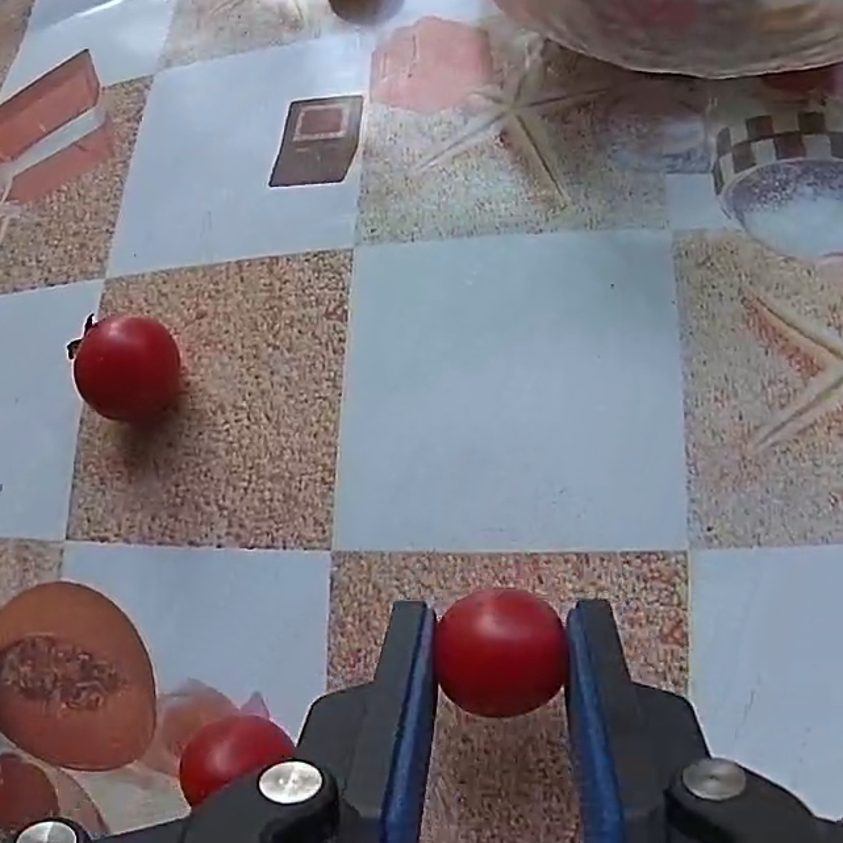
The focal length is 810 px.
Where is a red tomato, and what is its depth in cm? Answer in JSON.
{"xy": [497, 639], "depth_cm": 10.7}
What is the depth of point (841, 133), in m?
0.156
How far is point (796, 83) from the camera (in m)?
0.161
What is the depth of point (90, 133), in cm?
19.3
